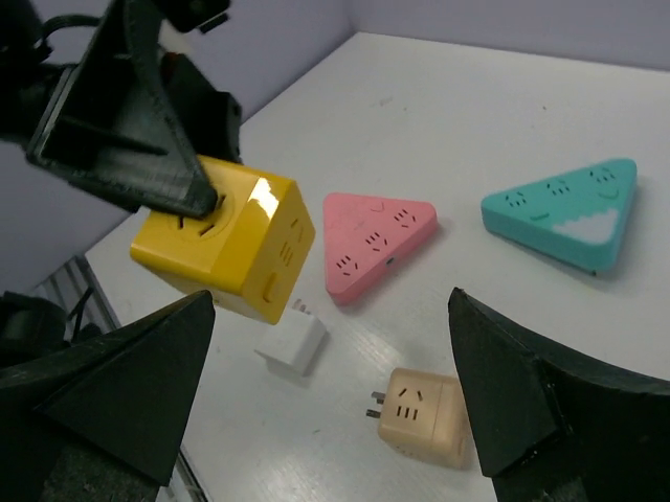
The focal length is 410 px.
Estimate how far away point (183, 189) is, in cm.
17.8
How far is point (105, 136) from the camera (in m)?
0.190
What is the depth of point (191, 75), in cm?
25.7
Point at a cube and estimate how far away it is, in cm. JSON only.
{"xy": [225, 251], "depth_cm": 17.4}
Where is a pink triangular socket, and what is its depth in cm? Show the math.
Location: (372, 240)
Edges: (324, 248), (415, 248)
Span in the image = 415 - 324 = 91 px
True span: about 10.2 cm
Depth = focal length * true span / span in the image = 410 * 10.2 / 91 = 46.0 cm
